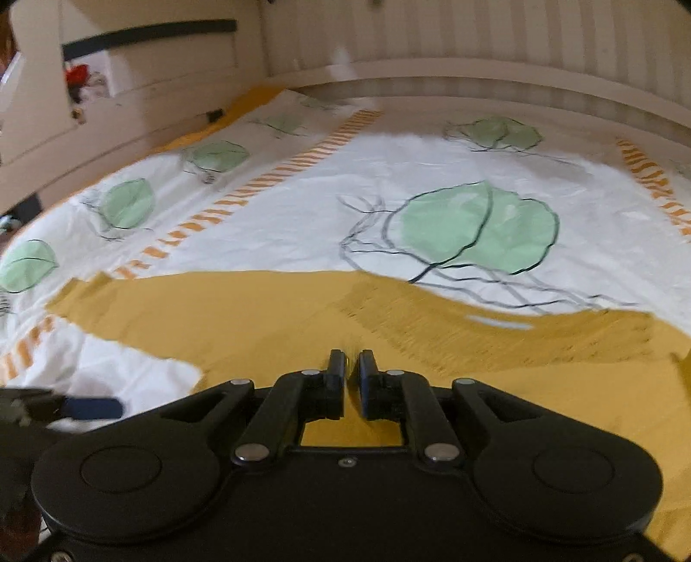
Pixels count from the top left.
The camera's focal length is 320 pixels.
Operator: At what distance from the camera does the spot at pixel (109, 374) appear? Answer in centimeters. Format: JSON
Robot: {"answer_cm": 24}
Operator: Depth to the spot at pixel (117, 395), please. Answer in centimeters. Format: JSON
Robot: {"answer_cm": 22}
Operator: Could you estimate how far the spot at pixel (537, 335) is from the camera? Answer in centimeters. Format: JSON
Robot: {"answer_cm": 22}
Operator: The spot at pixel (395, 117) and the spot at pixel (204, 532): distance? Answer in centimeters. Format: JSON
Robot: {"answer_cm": 104}
